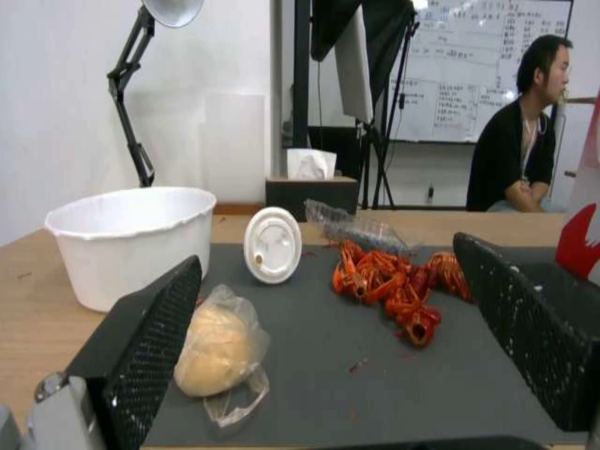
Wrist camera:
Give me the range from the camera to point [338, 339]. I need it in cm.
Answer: about 36.8 centimetres
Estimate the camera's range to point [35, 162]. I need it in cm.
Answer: about 80.8 centimetres
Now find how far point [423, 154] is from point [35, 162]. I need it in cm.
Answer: about 278.5 centimetres
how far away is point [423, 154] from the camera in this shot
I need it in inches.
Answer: about 111.5 inches
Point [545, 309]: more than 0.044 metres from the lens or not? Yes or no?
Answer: yes
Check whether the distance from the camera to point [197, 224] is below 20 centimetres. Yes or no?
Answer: no
